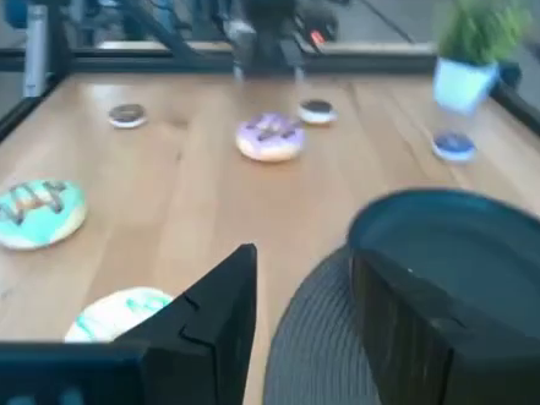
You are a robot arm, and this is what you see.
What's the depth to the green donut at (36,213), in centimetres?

33.9 centimetres.

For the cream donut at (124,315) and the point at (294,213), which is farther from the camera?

Looks like the point at (294,213).

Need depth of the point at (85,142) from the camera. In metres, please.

0.500 metres or so.

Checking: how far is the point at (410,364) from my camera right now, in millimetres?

71 millimetres, roughly.

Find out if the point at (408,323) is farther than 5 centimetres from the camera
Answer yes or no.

Yes.

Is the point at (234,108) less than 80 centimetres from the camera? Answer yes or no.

Yes.

